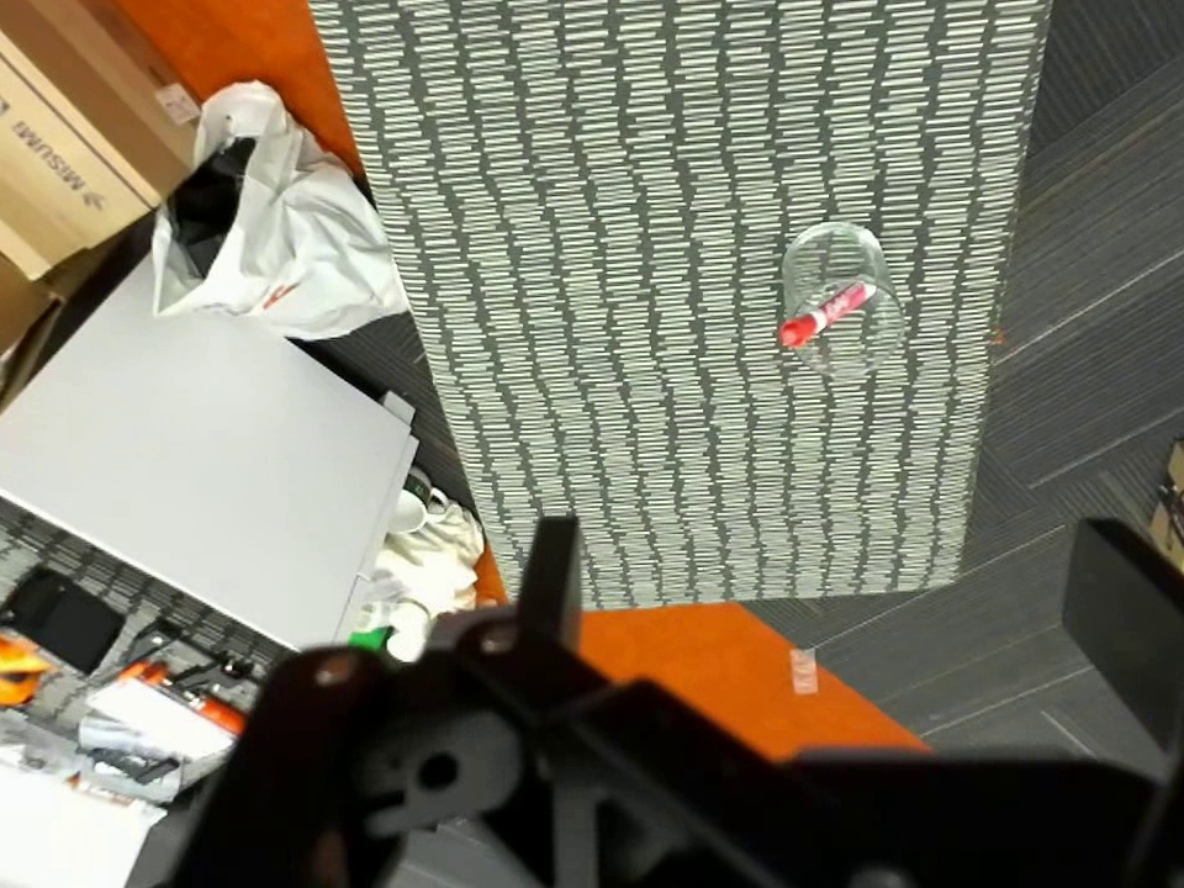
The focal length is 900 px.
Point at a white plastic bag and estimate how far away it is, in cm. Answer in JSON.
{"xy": [301, 273], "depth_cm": 115.4}
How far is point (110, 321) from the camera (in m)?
1.138
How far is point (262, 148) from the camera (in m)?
1.085
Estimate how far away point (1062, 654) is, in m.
1.831
